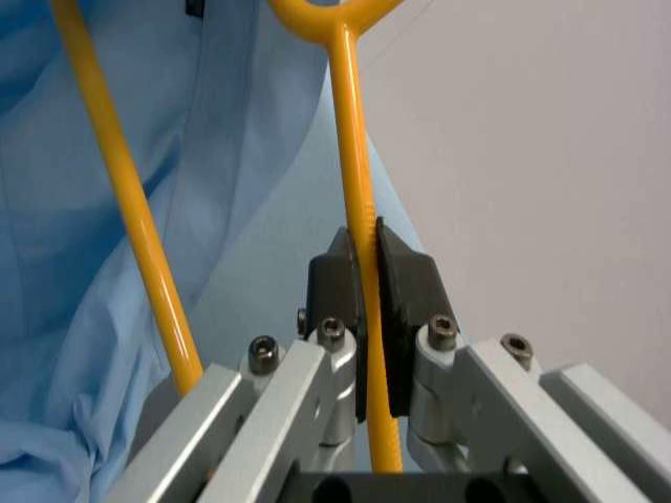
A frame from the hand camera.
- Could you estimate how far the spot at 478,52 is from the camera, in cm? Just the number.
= 54.0
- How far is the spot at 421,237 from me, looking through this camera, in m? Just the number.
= 0.583
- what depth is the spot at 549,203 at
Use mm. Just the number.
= 525
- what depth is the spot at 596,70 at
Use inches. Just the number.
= 19.6
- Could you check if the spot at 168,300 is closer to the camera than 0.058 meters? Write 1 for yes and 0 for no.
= 0
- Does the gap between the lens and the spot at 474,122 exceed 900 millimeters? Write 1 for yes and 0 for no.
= 0
